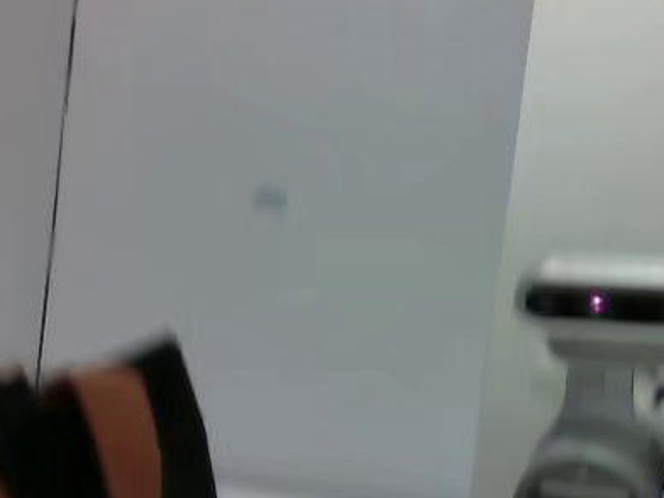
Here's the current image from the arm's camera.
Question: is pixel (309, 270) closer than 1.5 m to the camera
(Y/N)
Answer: Y.

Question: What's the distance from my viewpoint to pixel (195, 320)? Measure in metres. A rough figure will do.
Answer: Roughly 0.93 m from the viewpoint.

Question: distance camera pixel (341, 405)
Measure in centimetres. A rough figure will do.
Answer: Around 92 cm.

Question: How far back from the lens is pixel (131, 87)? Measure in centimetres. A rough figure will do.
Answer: 93 cm from the camera.

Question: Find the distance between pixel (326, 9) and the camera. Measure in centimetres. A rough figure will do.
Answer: Pixel (326, 9) sits about 89 cm away.

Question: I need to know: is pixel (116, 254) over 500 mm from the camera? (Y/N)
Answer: Y.

